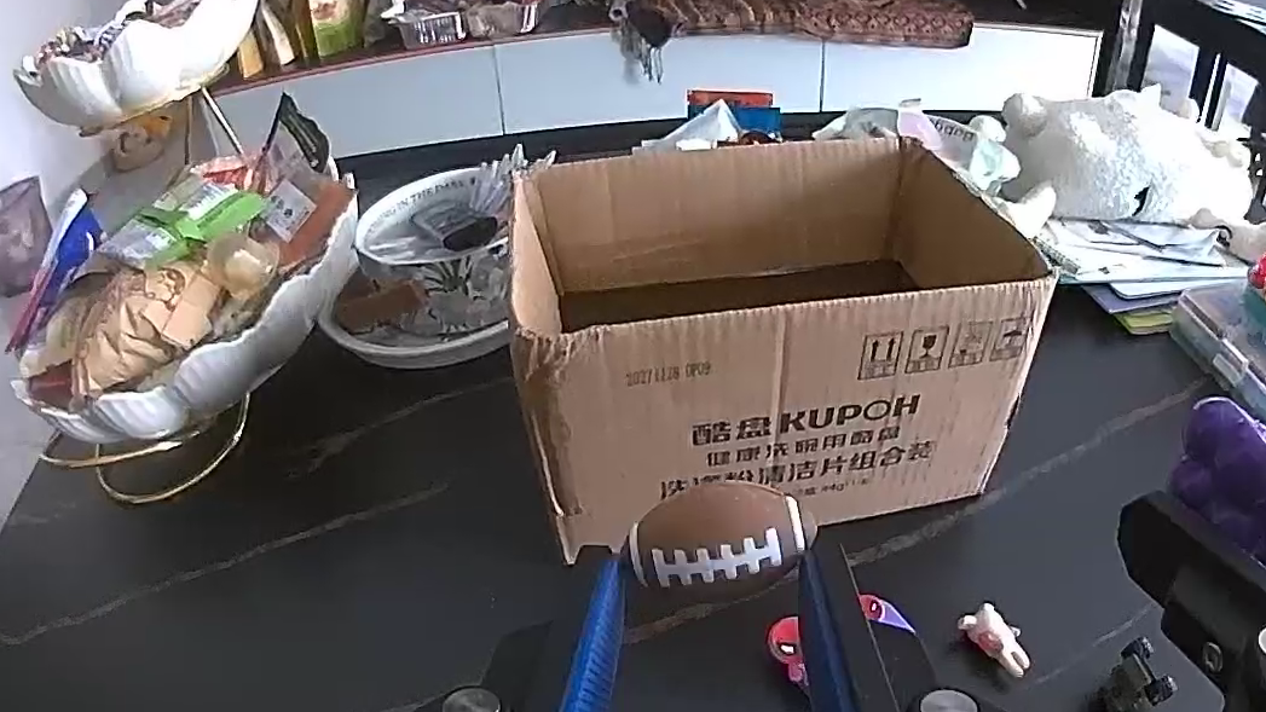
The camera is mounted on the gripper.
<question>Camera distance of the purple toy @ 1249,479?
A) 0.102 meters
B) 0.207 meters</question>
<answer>A</answer>
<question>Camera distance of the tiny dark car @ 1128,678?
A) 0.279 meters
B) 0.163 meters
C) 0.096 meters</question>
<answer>A</answer>
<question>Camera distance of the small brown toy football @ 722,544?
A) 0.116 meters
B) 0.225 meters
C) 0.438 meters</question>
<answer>A</answer>
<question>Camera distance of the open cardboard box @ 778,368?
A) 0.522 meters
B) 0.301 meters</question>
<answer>B</answer>
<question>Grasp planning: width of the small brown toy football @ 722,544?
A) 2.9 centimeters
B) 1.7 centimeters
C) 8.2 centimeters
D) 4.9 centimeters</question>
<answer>B</answer>
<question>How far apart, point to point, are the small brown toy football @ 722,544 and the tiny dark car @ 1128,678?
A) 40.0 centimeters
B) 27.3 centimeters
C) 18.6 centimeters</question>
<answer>B</answer>
